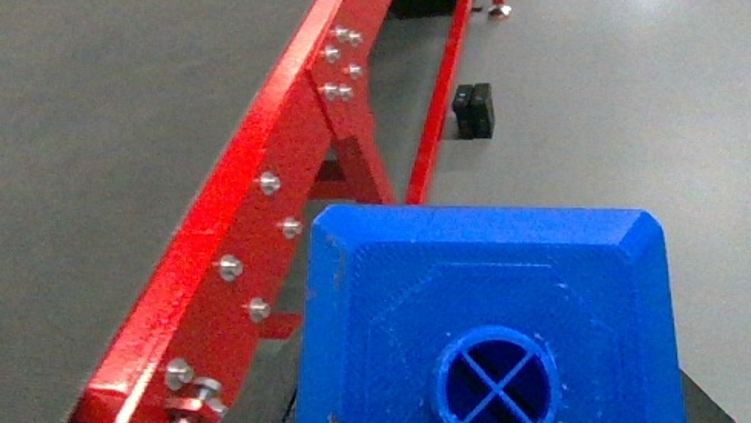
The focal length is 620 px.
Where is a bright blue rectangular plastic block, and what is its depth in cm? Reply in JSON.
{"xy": [489, 374], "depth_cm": 6.8}
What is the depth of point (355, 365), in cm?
6.7
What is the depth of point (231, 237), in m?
0.466
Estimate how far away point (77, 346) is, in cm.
40.8
